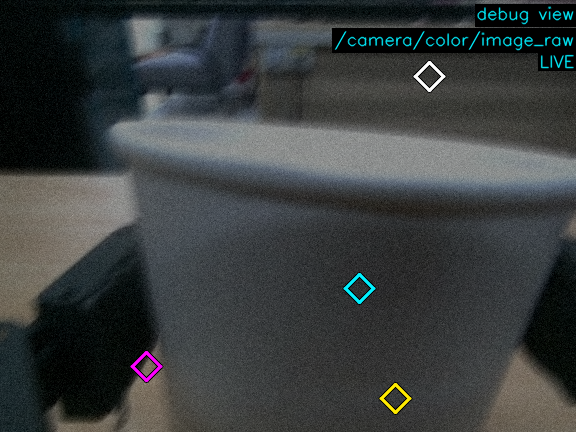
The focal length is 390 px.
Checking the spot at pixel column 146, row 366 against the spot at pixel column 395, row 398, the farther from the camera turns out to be the spot at pixel column 146, row 366.
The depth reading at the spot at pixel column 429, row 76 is 1.38 meters.
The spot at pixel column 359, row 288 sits 0.05 meters from the camera.
